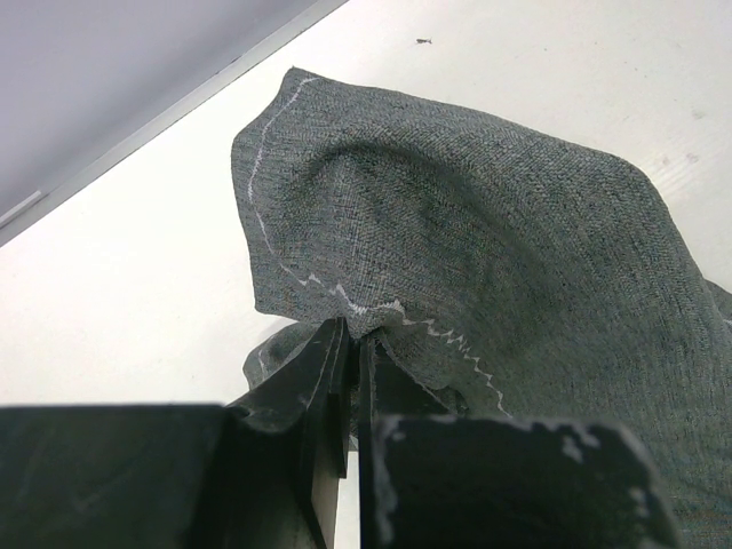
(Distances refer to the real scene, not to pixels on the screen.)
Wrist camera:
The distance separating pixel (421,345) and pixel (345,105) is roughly 7.7 centimetres.
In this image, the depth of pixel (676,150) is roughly 29.9 centimetres.
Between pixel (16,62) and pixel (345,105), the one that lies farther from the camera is pixel (16,62).
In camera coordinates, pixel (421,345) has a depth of 14.1 centimetres.
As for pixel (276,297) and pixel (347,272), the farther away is pixel (276,297).
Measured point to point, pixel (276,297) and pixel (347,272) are 4.0 centimetres apart.
